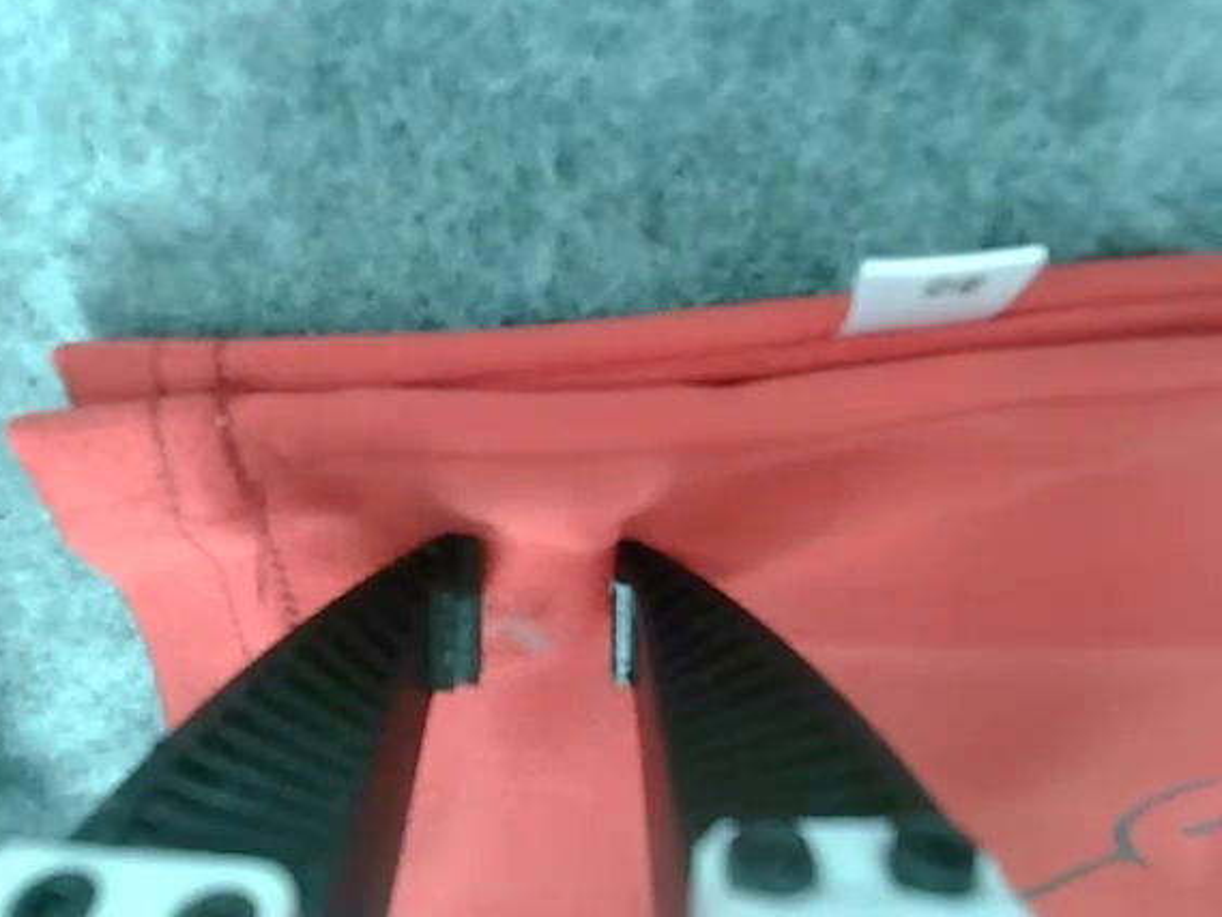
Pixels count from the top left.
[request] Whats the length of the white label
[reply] 0.020 m
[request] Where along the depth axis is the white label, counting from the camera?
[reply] 0.106 m
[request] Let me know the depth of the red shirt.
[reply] 0.117 m
